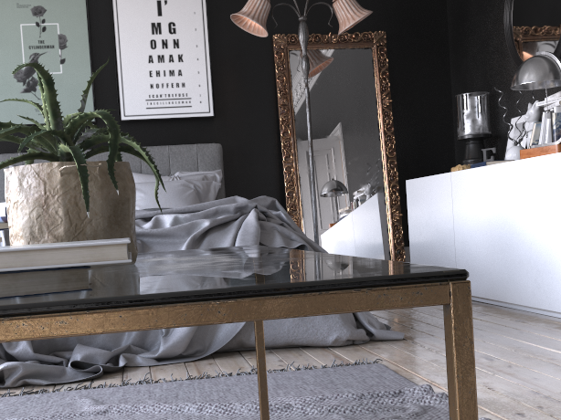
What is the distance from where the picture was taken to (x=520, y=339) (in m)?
3.80

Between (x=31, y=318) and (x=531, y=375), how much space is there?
2535 millimetres

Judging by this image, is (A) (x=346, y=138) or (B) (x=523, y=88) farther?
(A) (x=346, y=138)

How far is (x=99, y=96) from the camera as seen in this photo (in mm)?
6649

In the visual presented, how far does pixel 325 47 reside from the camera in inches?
274

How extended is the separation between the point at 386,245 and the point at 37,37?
10.9ft

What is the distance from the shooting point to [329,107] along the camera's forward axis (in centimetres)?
692

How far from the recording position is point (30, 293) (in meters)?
0.88

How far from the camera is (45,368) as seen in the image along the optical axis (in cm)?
338

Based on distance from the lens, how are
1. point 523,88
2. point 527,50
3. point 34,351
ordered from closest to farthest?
point 34,351, point 523,88, point 527,50

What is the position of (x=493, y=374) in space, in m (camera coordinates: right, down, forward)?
(0.80, 0.62, 3.03)

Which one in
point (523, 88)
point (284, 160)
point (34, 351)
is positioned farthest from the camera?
point (284, 160)

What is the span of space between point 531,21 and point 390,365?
3.33m

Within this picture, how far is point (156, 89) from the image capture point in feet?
21.9

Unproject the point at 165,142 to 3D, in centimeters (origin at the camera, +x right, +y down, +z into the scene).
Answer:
(-95, -55, 674)

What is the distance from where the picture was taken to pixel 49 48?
6539mm

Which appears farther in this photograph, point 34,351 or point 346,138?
point 346,138

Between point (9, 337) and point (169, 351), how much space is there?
301 centimetres

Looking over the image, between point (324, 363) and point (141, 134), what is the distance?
373 centimetres

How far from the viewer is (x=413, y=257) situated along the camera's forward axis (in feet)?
21.2

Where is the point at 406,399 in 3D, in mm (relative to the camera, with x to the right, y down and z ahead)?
(410, 619, 2624)

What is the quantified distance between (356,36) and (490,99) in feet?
4.25

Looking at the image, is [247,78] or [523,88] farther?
[247,78]
